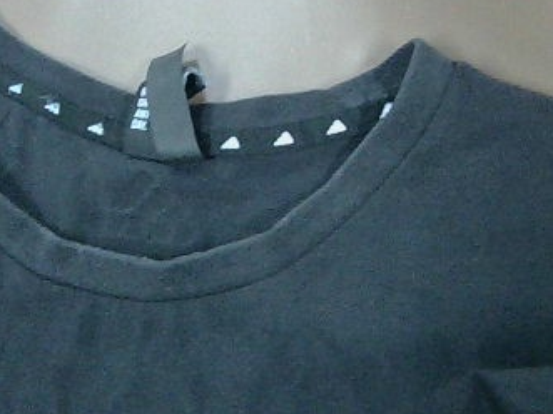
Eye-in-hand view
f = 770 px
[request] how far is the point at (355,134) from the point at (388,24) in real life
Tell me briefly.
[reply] Between the point at (388,24) and the point at (355,134), the distance is 5.1 cm.
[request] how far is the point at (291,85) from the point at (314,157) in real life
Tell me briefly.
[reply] Between the point at (314,157) and the point at (291,85), the distance is 3.5 cm.
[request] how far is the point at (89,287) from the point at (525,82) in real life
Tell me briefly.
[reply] Between the point at (525,82) and the point at (89,287), the distance is 17.1 cm.
